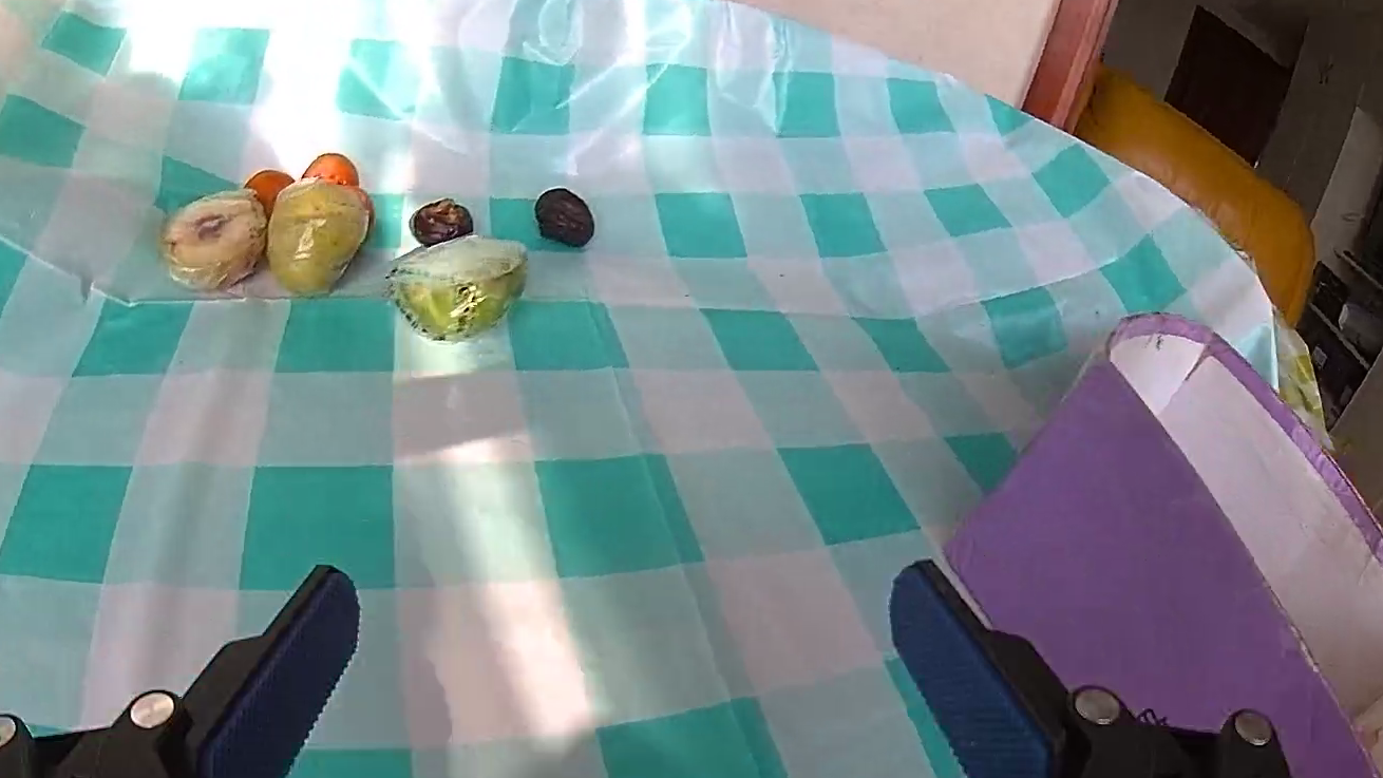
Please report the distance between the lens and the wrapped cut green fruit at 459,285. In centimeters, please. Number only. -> 27.4
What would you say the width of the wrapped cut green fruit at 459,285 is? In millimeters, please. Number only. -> 63
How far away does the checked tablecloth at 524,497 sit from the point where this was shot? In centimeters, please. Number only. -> 24.4
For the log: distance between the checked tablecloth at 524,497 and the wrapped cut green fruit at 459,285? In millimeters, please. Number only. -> 97
